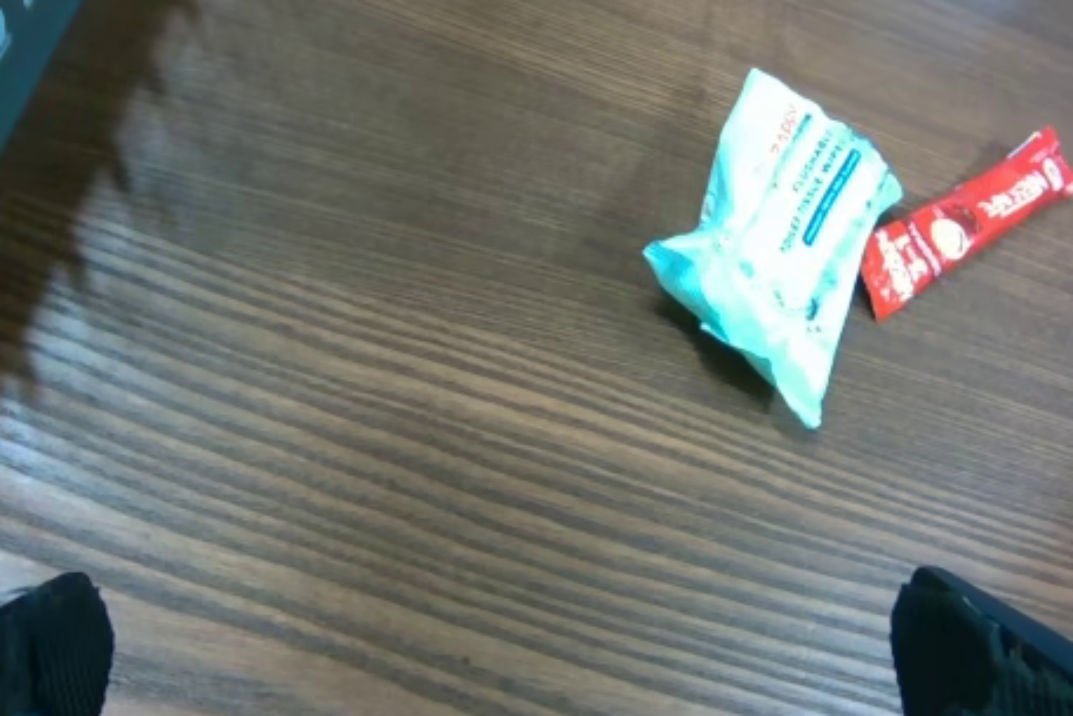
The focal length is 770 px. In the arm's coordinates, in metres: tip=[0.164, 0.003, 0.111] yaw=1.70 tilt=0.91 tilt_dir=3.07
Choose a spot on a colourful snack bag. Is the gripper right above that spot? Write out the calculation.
Colourful snack bag: at (763, 269)
Where the gripper would land: (381, 652)
Gap right in the image ~ 0.117 m
Gap up in the image ~ 0.121 m
Image right, in the arm's axes = (cos(yaw), sin(yaw)) = (cos(1.70), sin(1.70)) = (-0.129, 0.992)
Image up, in the arm's axes = (-sin(yaw), cos(yaw)) = (-0.992, -0.129)
Move = gap right * image right + gap up * image up = 0.117 * (-0.129, 0.992) + 0.121 * (-0.992, -0.129) = (-0.135, 0.100) m
Target = tip + move = (0.164, 0.003) + (-0.135, 0.100) = (0.029, 0.103) m
Distance to move = sqrt((-0.135)**2 + 0.100**2) = 0.168 m
Lined up (within 0.02 m)? 0.168 >= 0.02, so no
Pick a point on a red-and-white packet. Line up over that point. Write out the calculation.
Red-and-white packet: at (923, 243)
Where the gripper would land: (381, 652)
Gap right in the image ~ 0.207 m
Gap up in the image ~ 0.158 m
Image right, in the arm's axes = (cos(yaw), sin(yaw)) = (cos(1.70), sin(1.70)) = (-0.129, 0.992)
Image up, in the arm's axes = (-sin(yaw), cos(yaw)) = (-0.992, -0.129)
Move = gap right * image right + gap up * image up = 0.207 * (-0.129, 0.992) + 0.158 * (-0.992, -0.129) = (-0.183, 0.185) m
Target = tip + move = (0.164, 0.003) + (-0.183, 0.185) = (-0.019, 0.188) m
Distance to move = sqrt((-0.183)**2 + 0.185**2) = 0.260 m
Lined up before moving (within 0.02 m)? 0.260 >= 0.02, so no
